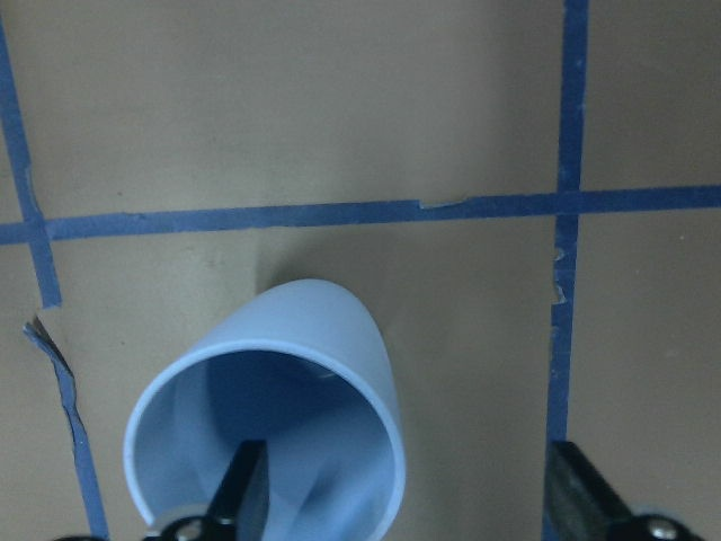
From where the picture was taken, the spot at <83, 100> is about 8.7 inches away.
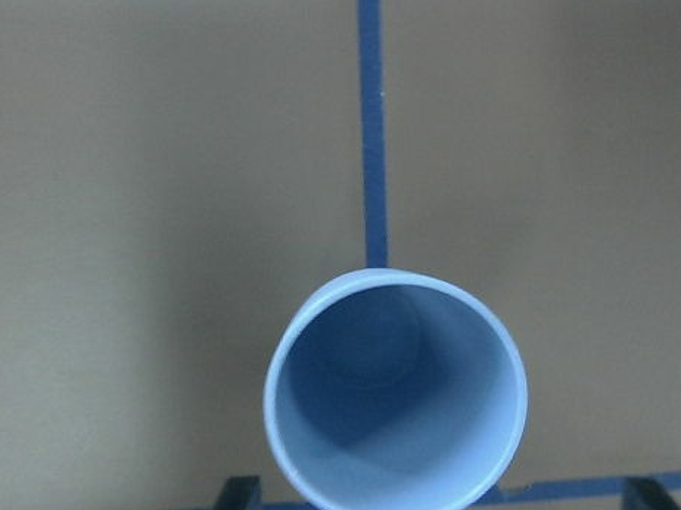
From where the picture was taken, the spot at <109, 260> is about 11.9 inches away.
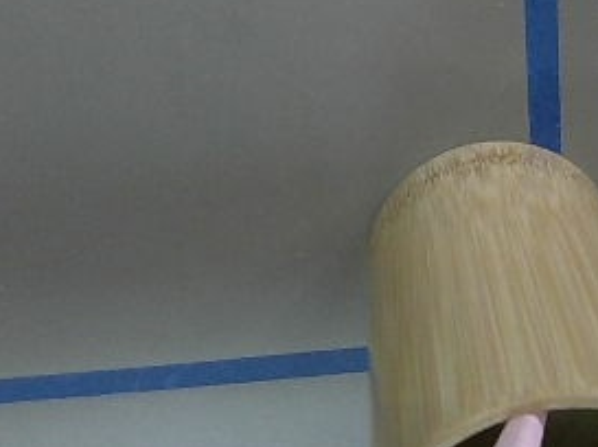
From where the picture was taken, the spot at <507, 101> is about 11.9 inches away.
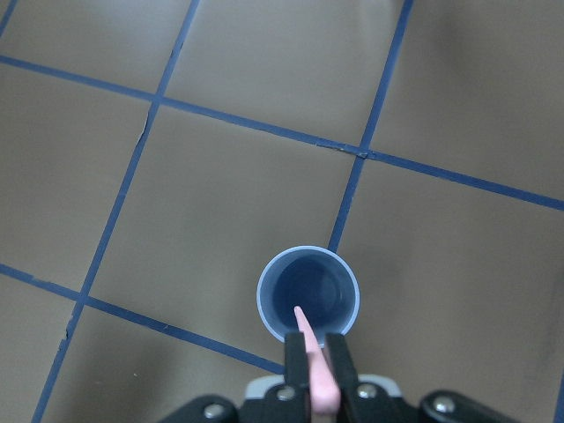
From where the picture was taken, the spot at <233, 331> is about 16.4 inches away.
